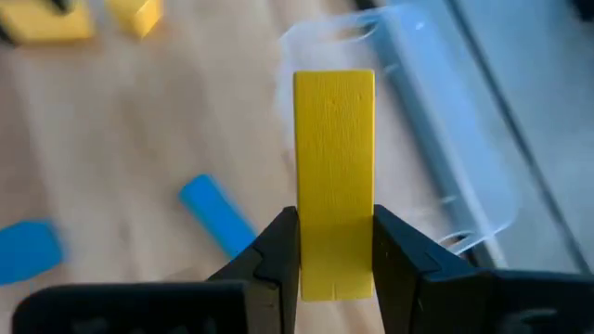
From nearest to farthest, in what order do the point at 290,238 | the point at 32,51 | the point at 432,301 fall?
1. the point at 432,301
2. the point at 290,238
3. the point at 32,51

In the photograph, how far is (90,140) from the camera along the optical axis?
0.782 ft

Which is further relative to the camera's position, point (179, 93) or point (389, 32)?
point (389, 32)

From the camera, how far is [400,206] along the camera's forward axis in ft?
0.98

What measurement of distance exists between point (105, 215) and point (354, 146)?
222 millimetres

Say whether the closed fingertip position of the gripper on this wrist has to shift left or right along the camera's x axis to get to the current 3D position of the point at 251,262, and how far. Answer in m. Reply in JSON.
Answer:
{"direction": "left", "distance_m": 0.022}

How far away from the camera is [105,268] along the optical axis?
221mm

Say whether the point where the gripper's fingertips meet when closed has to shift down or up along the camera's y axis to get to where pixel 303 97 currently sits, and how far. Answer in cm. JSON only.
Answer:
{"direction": "up", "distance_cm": 3.9}

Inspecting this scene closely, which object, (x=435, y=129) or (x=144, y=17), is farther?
(x=435, y=129)

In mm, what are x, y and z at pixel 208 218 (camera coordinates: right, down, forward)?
(-74, 40, 235)

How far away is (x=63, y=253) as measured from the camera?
0.702ft

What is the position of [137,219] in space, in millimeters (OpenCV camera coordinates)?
(-130, 41, 235)

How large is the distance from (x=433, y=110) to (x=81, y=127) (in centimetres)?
30.8

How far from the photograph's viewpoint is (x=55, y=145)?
0.758ft

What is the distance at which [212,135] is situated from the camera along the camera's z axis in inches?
10.46

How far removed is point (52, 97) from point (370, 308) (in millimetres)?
319

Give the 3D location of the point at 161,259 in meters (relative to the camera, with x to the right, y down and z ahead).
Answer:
(-0.110, 0.071, 0.233)

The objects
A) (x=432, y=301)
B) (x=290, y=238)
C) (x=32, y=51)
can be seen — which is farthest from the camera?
(x=32, y=51)

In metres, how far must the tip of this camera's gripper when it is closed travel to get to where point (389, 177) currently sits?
0.21

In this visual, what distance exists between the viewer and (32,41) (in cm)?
23.9

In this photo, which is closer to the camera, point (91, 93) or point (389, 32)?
point (91, 93)

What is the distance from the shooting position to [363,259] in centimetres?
9.4

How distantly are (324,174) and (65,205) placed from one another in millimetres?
229

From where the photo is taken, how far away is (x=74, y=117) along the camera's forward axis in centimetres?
23.9

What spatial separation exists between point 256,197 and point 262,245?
0.626 ft

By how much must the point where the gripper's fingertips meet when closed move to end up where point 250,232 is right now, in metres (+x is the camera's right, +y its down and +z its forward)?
(-0.053, 0.033, 0.133)

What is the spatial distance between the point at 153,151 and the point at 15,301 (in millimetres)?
134
